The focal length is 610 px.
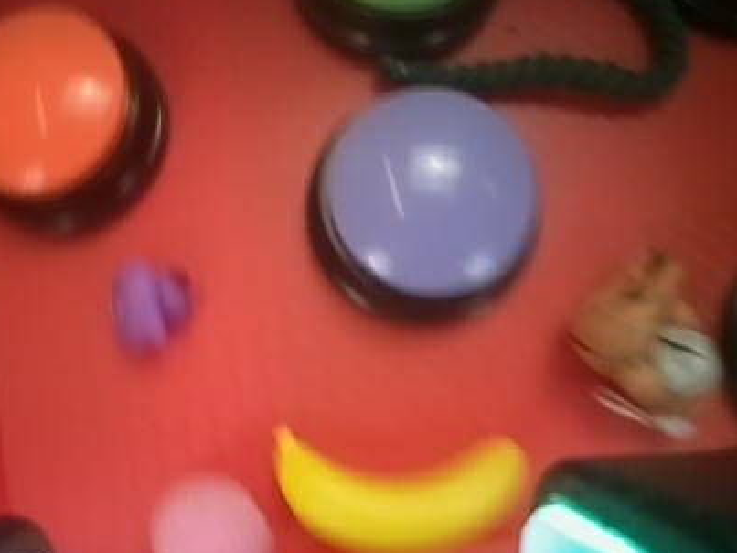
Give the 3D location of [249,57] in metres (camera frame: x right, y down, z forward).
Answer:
(-0.049, -0.090, 0.252)

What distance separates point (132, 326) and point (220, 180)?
0.230 feet

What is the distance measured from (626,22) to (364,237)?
15.1 centimetres

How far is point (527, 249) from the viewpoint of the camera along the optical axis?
222 mm

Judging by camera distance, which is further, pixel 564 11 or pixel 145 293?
pixel 564 11

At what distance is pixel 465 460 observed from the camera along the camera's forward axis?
0.224 metres

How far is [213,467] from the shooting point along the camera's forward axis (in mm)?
220

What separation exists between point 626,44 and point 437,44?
80 mm

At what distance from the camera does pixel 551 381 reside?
23.4cm

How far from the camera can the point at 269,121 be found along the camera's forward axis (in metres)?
0.248

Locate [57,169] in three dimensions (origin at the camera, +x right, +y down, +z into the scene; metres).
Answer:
(-0.112, -0.040, 0.211)

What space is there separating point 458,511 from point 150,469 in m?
0.116

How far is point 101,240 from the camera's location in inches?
9.27

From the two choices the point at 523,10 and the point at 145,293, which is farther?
the point at 523,10

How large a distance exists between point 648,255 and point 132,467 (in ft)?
0.686

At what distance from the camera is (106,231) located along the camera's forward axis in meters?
0.236

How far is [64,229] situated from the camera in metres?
0.232

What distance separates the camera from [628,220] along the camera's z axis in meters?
0.248

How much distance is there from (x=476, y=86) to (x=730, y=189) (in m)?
0.111

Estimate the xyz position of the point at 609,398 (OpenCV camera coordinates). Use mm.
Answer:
(91, 46, 232)
